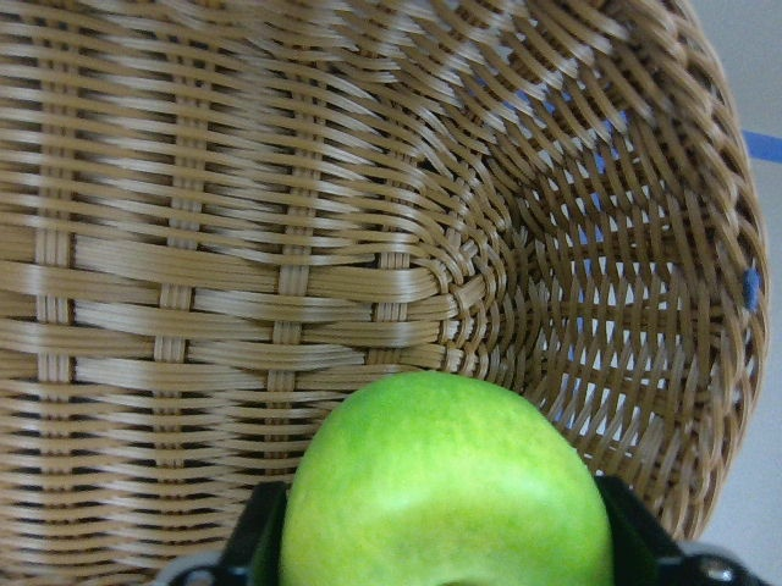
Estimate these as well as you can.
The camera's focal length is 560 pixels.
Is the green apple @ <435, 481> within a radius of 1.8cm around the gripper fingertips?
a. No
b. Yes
a
